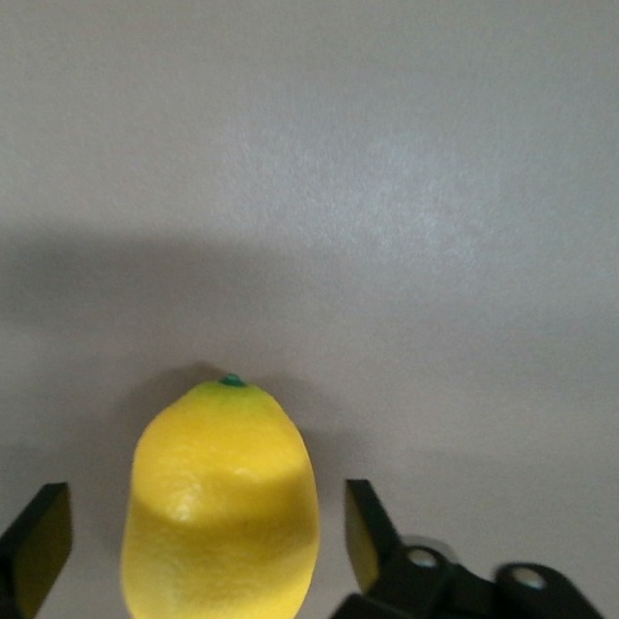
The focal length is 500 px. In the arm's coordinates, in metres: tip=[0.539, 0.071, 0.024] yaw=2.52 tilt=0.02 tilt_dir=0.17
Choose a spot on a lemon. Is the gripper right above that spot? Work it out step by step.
Lemon: at (221, 535)
Where the gripper would land: (207, 493)
Offset right in the image ≈ 0.005 m
Offset up in the image ≈ 0.003 m
Image right, in the arm's axes = (cos(yaw), sin(yaw)) = (cos(2.52), sin(2.52)) = (-0.813, 0.582)
Image up, in the arm's axes = (-sin(yaw), cos(yaw)) = (-0.582, -0.813)
Move = offset right × image right + offset up × image up = 0.005 × (-0.813, 0.582) + 0.003 × (-0.582, -0.813) = (-0.006, 0.000) m
Goal = tip + move = (0.539, 0.071) + (-0.006, 0.000) = (0.533, 0.071) m
Length of the move = √((-0.006)² + 0.000²) = 0.006 m
Lined up (within 0.02 m)? 0.006 < 0.02, so yes
